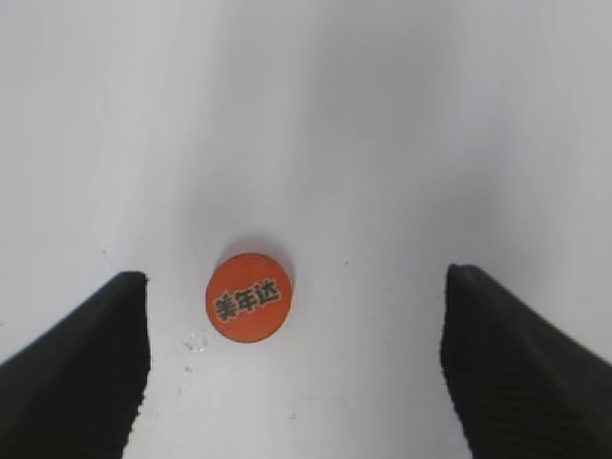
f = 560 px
[INFO] depth at pixel (354,200): 19.7 cm
[INFO] camera depth of pixel (280,457): 20.3 cm
[INFO] est. distance pixel (280,457) to pixel (558,345): 13.9 cm
[INFO] pixel (300,363)–pixel (354,200) distance: 6.1 cm
[INFO] range to pixel (300,363): 20.1 cm
[INFO] more distant of pixel (558,345) / pixel (212,357): pixel (212,357)
[INFO] estimated depth of pixel (115,187): 19.6 cm
